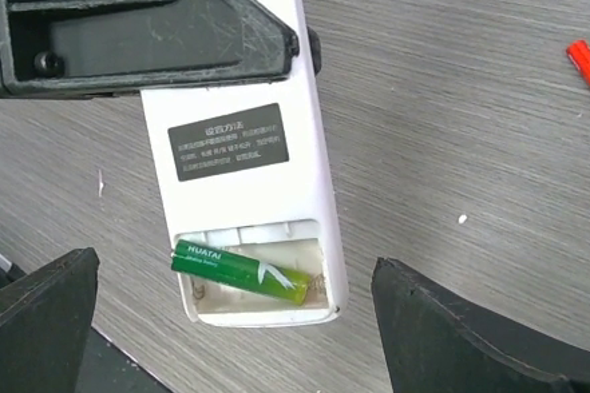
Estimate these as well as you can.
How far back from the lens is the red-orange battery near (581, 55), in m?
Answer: around 0.284 m
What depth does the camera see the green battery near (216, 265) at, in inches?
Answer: around 6.3 in
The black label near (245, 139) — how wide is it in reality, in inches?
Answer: around 0.7 in
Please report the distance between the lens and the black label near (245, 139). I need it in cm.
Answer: around 15.4 cm
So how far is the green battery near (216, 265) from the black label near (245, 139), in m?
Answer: around 0.039 m
